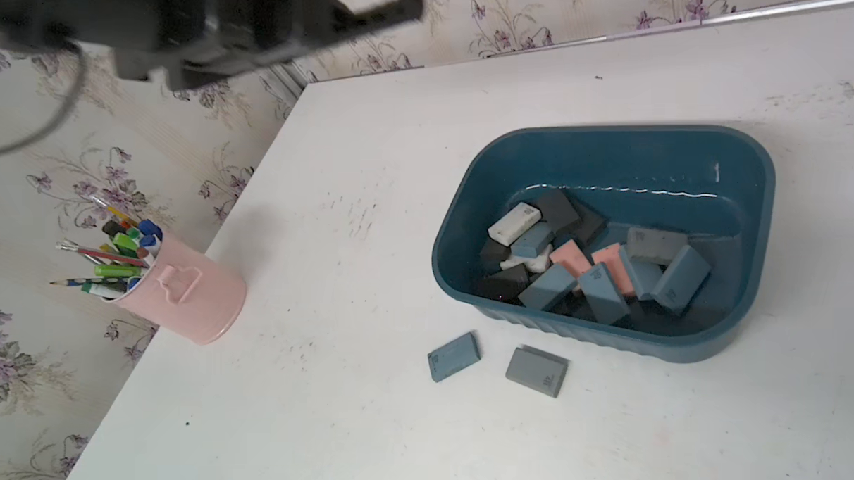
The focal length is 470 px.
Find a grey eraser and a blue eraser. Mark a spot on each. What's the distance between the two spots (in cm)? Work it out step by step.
Grey eraser: at (536, 369), depth ~ 37.5 cm
Blue eraser: at (691, 269), depth ~ 35.1 cm
Difference in the image plane ~ 13.4 cm
Depth difference = 37.5 - 35.1 = 2.4 cm
Distance = sqrt(difference in the image plane**2 + depth difference**2) = sqrt(13.4**2 + 2.4**2) = 13.6 cm
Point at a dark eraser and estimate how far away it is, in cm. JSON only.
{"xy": [559, 213], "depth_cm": 42.3}
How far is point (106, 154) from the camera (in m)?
0.65
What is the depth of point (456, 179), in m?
0.54
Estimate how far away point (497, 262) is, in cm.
44.0
